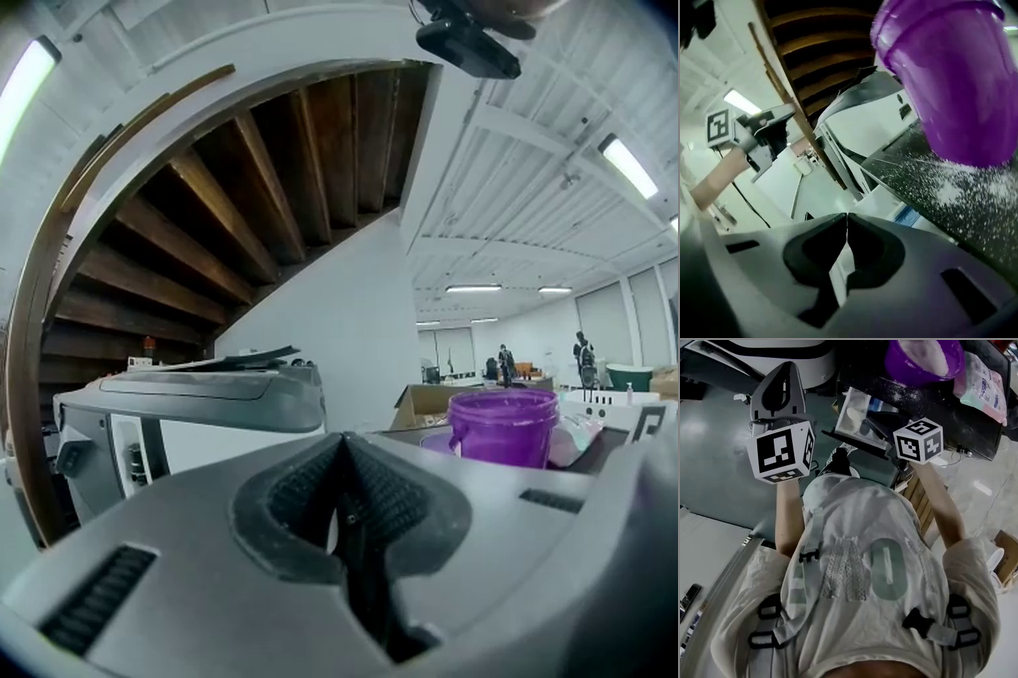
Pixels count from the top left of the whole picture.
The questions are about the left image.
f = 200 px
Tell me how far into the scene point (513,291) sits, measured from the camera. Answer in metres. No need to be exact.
Looks like 3.30 m.

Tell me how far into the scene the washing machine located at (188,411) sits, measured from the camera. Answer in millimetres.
I'd say 256 mm.

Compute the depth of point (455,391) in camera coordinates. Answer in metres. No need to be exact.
Around 1.05 m.

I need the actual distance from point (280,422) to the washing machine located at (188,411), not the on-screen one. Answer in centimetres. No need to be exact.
Close to 15 cm.

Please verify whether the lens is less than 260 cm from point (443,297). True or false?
false

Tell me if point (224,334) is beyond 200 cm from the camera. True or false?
false

